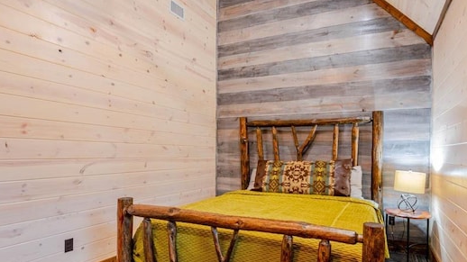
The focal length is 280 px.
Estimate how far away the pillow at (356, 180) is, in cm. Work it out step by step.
Opposite edges: (356, 165), (357, 198)
Actual size ≈ 33.1 cm
Size in the image = √((357 − 356)² + (198 − 165)²) = 33 px
Depth = focal length × actual size / size in the image = 280 × 33.1 / 33 = 280.8 cm
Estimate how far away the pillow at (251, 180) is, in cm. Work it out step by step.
Opposite edges: (256, 167), (249, 190)
Actual size ≈ 27.7 cm
Size in the image = √((256 − 249)² + (190 − 167)²) = 24 px
Depth = focal length × actual size / size in the image = 280 × 27.7 / 24 = 323.2 cm
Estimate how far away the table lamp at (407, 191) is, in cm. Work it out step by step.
Opposite edges: (409, 170), (409, 212)
Actual size ≈ 37.1 cm
Size in the image = 212 − 170 = 42 px
Depth = focal length × actual size / size in the image = 280 × 37.1 / 42 = 247.3 cm
